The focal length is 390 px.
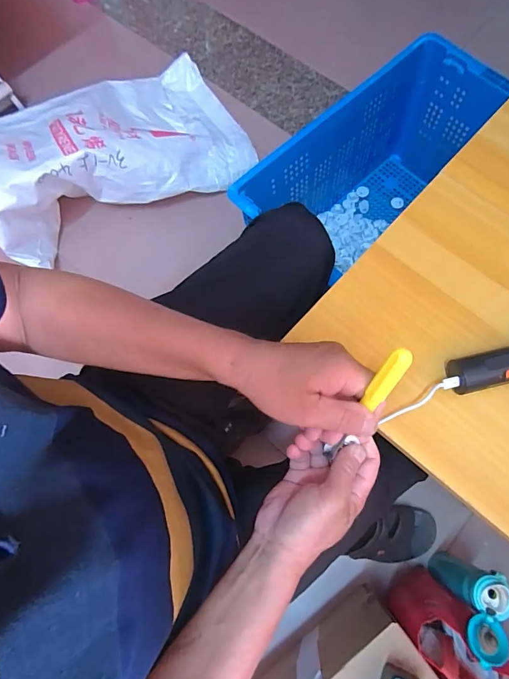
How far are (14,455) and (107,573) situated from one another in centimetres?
9.5

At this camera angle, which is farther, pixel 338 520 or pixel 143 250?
pixel 143 250

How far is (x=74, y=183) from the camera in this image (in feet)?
3.060

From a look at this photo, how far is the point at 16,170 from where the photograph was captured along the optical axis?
2.865ft

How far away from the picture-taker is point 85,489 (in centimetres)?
27.9

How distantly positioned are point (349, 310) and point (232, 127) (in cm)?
92.8

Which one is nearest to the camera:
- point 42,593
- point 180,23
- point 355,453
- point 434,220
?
point 42,593

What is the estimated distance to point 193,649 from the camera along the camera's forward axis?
0.961 feet

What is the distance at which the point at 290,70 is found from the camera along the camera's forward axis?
1.228 metres

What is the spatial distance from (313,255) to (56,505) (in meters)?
0.358

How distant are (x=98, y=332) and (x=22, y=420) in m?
0.099

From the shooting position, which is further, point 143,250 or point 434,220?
point 143,250

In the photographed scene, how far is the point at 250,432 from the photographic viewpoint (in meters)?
0.838

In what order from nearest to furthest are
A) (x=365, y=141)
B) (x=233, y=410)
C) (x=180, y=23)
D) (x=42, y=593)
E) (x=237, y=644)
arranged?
(x=42, y=593)
(x=237, y=644)
(x=233, y=410)
(x=365, y=141)
(x=180, y=23)

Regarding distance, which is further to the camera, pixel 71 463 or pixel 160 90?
pixel 160 90

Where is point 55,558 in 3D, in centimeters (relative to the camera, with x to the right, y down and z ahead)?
(-11.3, 12.6, 22.3)

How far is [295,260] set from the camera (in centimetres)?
46.4

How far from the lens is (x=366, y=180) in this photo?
41.53 inches

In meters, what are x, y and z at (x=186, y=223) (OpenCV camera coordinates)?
(-0.181, -0.311, 1.088)

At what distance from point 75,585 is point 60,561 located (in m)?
0.016

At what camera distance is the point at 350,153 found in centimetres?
92.0

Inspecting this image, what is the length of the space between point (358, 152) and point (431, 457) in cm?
81.8

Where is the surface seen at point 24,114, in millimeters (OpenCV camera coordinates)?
(-591, -577, 1078)
